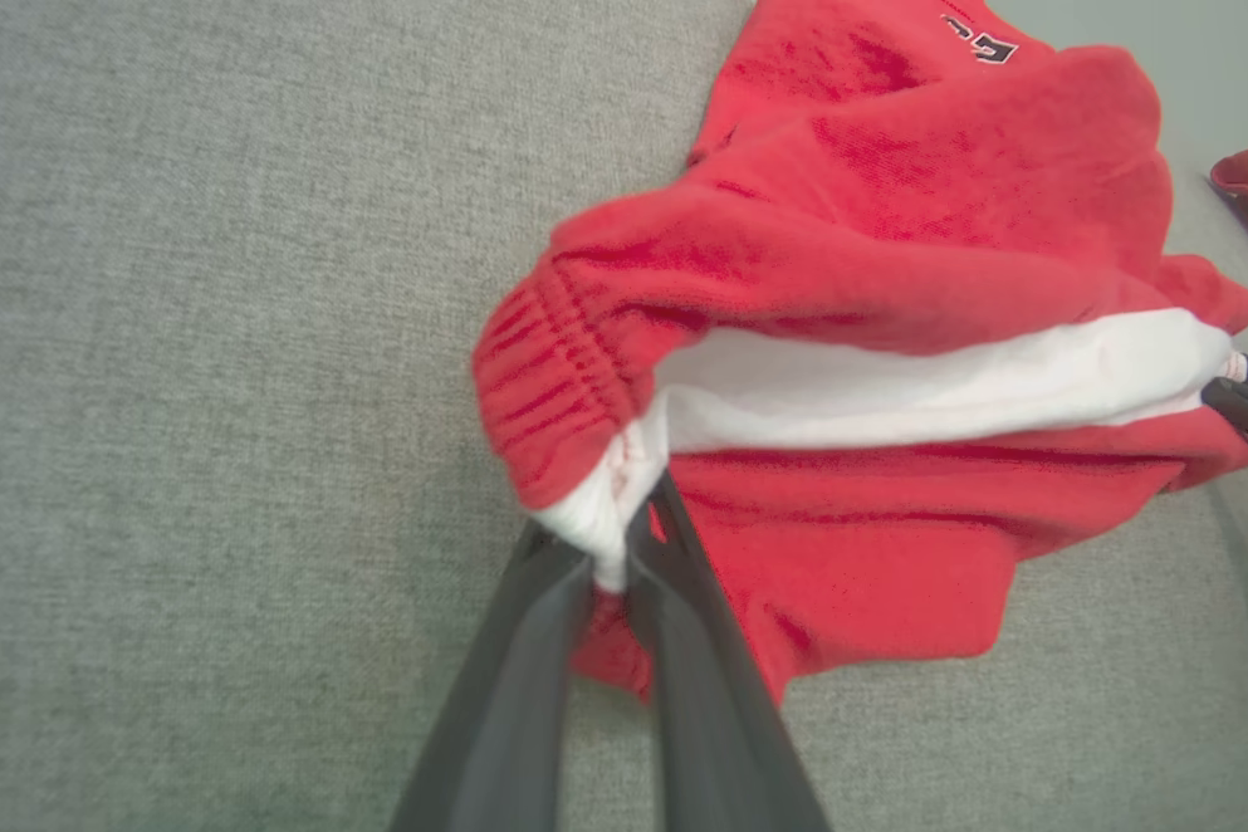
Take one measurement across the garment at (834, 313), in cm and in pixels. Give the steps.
Real span ≈ 17.4 cm
Edge pixels: (719, 79), (994, 638)
Span in the image = √((994 − 719)² + (638 − 79)²) = 623 px
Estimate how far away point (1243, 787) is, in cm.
18.1
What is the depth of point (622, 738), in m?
0.117
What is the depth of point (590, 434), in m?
0.077
